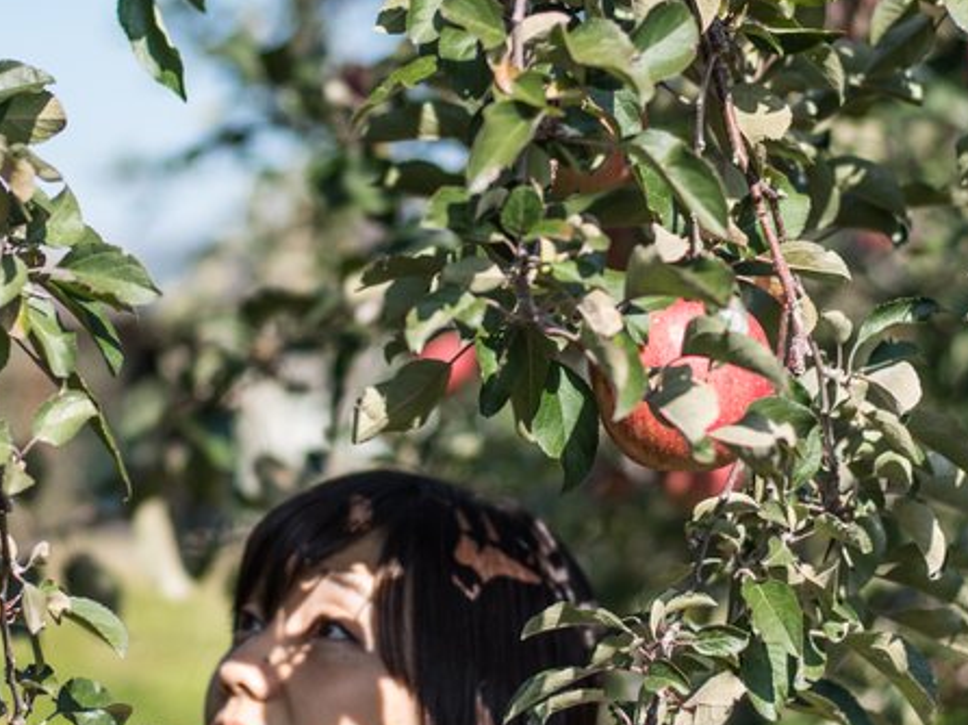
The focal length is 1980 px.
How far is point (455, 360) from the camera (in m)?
2.529
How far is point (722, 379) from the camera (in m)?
1.109
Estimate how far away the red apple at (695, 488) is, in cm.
208.6
